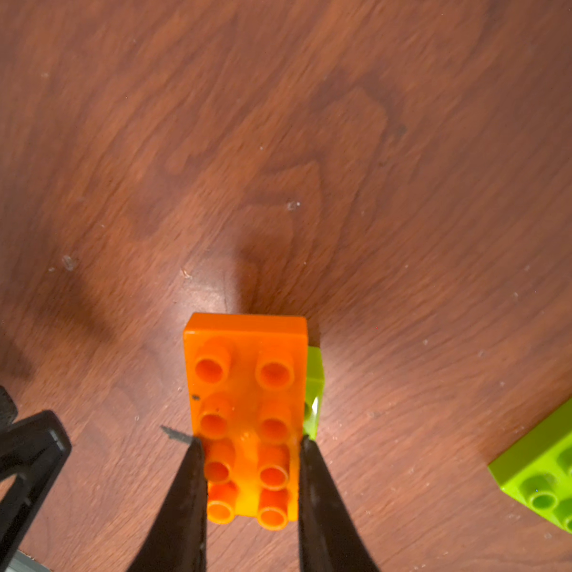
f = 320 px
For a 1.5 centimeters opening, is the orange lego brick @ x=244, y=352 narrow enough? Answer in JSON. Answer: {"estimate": false}
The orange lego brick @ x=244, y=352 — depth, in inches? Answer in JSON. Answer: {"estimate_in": 3}
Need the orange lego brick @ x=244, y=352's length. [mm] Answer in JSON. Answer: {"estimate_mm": 60}
